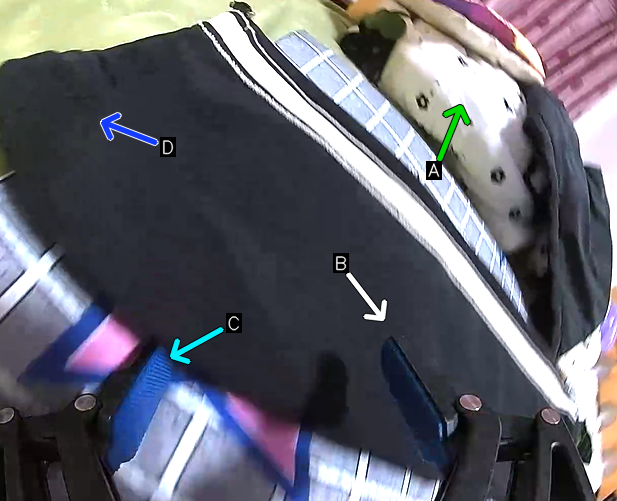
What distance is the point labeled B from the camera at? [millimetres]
159

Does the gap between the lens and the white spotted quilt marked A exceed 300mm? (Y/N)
Y

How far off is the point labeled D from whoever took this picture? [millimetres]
108

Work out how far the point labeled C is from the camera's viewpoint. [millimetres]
95

